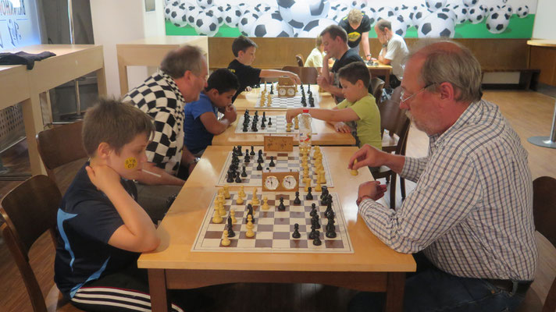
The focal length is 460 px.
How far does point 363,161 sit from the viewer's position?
1916 millimetres

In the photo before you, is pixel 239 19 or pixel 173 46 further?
pixel 239 19

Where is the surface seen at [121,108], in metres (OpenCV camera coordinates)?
(-0.53, -0.16, 1.55)

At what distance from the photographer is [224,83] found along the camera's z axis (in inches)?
113

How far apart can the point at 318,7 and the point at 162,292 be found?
7.45 meters

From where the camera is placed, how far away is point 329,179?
1943mm

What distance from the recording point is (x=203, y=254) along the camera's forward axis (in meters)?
1.35

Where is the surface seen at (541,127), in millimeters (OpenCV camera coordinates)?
(3352, -363, 5816)

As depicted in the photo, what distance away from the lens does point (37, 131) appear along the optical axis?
3602 millimetres

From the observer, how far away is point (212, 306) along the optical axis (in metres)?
2.25

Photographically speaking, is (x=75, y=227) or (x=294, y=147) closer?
(x=75, y=227)

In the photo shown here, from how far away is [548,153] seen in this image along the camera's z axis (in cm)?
481

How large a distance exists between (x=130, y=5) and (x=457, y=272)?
565 cm

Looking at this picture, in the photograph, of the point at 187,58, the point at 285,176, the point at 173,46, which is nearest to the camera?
the point at 285,176

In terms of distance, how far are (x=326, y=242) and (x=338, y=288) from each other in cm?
110

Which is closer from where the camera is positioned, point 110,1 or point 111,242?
point 111,242

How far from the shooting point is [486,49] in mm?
8273

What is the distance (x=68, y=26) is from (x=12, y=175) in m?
3.33

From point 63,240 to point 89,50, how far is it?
3.61 meters

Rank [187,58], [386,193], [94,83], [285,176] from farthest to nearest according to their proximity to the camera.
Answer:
1. [94,83]
2. [386,193]
3. [187,58]
4. [285,176]

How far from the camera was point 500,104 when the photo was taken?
284 inches

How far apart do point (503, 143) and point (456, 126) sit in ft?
0.49

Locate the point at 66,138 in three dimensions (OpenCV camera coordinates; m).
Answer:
(-1.09, -0.09, 2.36)
